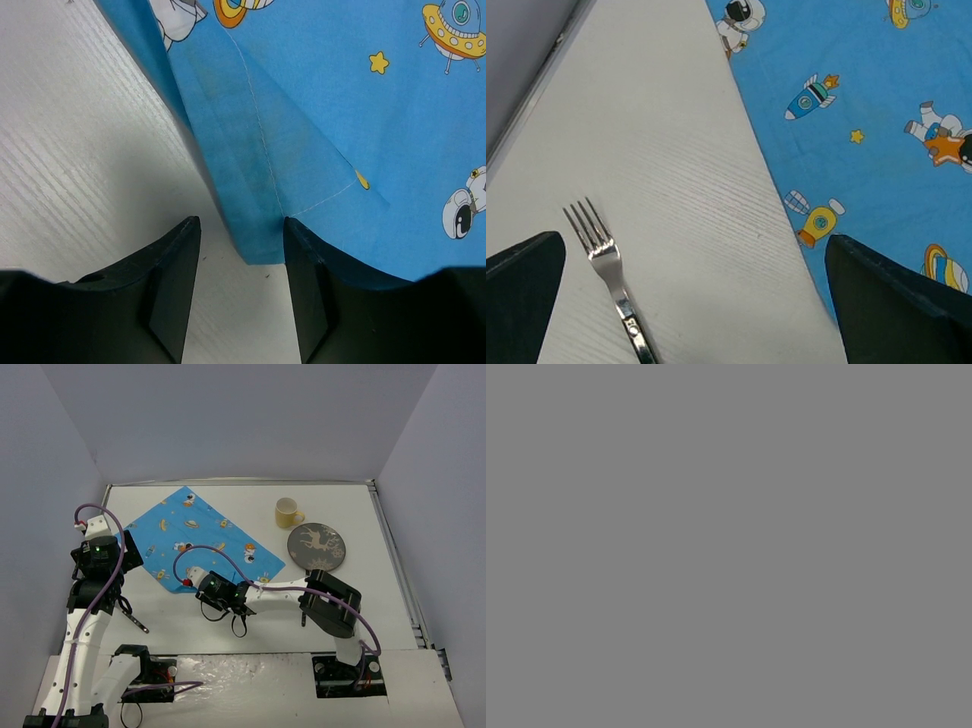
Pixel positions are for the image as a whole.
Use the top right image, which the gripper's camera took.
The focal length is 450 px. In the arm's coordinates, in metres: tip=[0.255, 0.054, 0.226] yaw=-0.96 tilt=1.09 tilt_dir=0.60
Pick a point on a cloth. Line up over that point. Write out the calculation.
Cloth: pixel (897, 83)
Spot straight below the gripper: (701, 266)
Offset right in the picture ≈ 0.167 m
Offset up in the picture ≈ 0.154 m
Picture right, in the arm's axes = (cos(yaw), sin(yaw)) = (cos(-0.96), sin(-0.96)) = (0.574, -0.819)
Picture up, in the arm's axes = (-sin(yaw), cos(yaw)) = (0.819, 0.574)
Move = offset right × picture right + offset up × picture up = 0.167 × (0.574, -0.819) + 0.154 × (0.819, 0.574) = (0.222, -0.048) m
Target = tip + move = (0.255, 0.054) + (0.222, -0.048) = (0.477, 0.006) m
Length of the move = √(0.222² + (-0.048)²) = 0.227 m
Lined up to begin with (within 0.02 m)? 0.227 ≥ 0.02, so no
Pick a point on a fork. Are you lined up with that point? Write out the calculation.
Fork: pixel (624, 310)
Spot straight below the gripper: (701, 266)
Offset right in the picture ≈ -0.060 m
Offset up in the picture ≈ -0.034 m
Picture right, in the arm's axes = (cos(yaw), sin(yaw)) = (cos(-0.96), sin(-0.96)) = (0.574, -0.819)
Picture up, in the arm's axes = (-sin(yaw), cos(yaw)) = (0.819, 0.574)
Move = offset right × picture right + offset up × picture up = -0.060 × (0.574, -0.819) + (-0.034) × (0.819, 0.574) = (-0.062, 0.030) m
Target = tip + move = (0.255, 0.054) + (-0.062, 0.030) = (0.193, 0.084) m
Length of the move = √((-0.062)² + 0.030²) = 0.069 m
Lined up (within 0.02 m)? 0.069 ≥ 0.02, so no
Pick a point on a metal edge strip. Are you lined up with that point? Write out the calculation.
Metal edge strip: pixel (522, 106)
Spot straight below the gripper: (701, 266)
Offset right in the picture ≈ -0.167 m
Offset up in the picture ≈ 0.147 m
Picture right, in the arm's axes = (cos(yaw), sin(yaw)) = (cos(-0.96), sin(-0.96)) = (0.574, -0.819)
Picture up, in the arm's axes = (-sin(yaw), cos(yaw)) = (0.819, 0.574)
Move = offset right × picture right + offset up × picture up = -0.167 × (0.574, -0.819) + 0.147 × (0.819, 0.574) = (0.025, 0.221) m
Target = tip + move = (0.255, 0.054) + (0.025, 0.221) = (0.280, 0.275) m
Length of the move = √(0.025² + 0.221²) = 0.222 m
Lined up (within 0.02 m)? 0.222 ≥ 0.02, so no
